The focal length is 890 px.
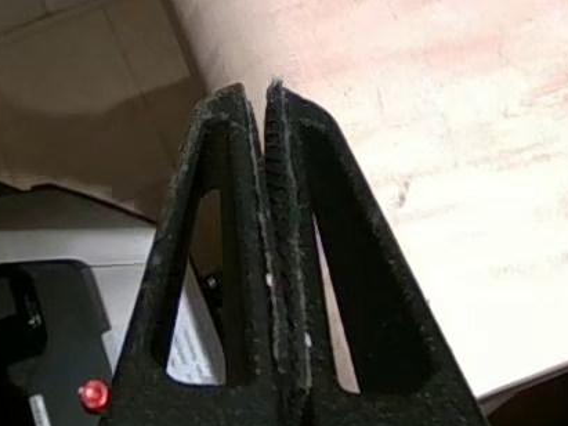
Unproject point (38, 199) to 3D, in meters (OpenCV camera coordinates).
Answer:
(-0.243, -0.014, 0.858)

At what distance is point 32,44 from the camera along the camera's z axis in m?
1.224

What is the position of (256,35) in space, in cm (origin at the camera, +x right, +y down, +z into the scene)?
(-1.1, -6.7, 33.1)

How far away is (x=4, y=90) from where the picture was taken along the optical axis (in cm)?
119.5

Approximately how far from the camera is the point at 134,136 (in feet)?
3.836

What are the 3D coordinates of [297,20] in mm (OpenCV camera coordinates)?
(5, -73, 333)

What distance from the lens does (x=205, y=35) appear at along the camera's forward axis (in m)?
0.341

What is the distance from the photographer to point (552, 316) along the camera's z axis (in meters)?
0.292

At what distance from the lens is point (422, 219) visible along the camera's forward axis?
0.303 m

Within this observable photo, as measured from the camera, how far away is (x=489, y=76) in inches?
12.75

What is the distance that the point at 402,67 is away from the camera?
1.066ft

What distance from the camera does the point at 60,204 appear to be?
0.855 metres

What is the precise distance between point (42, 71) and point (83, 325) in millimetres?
518
